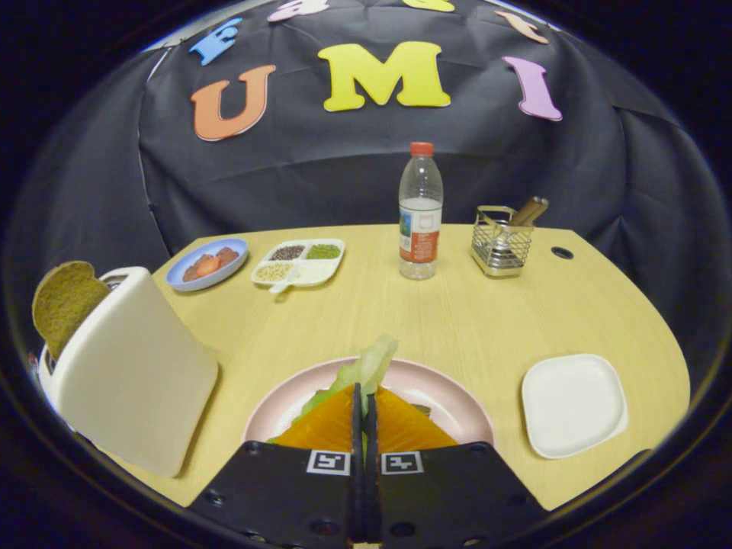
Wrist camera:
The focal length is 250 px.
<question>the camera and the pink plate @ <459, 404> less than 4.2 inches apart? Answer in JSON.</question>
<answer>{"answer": false}</answer>
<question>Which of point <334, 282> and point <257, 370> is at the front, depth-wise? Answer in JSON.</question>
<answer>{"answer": "point <257, 370>"}</answer>
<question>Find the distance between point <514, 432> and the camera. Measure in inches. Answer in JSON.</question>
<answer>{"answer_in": 5.8}</answer>
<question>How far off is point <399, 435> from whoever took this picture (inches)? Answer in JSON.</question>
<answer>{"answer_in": 3.2}</answer>
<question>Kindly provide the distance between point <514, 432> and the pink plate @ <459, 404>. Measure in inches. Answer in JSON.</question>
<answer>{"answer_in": 2.9}</answer>
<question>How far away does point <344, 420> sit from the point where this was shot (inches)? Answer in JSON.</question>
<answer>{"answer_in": 3.7}</answer>
